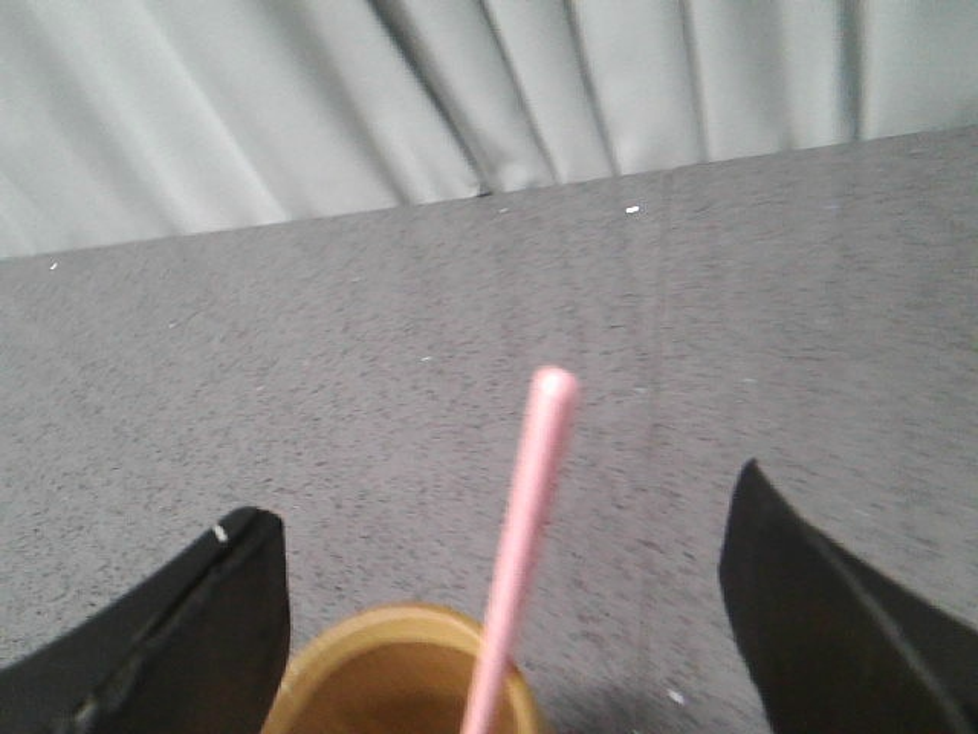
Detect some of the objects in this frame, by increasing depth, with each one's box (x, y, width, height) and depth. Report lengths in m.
pink stick: [461, 367, 117, 367]; 0.164 m
orange cup: [261, 604, 291, 130]; 0.235 m
white curtain: [0, 0, 978, 257]; 0.679 m

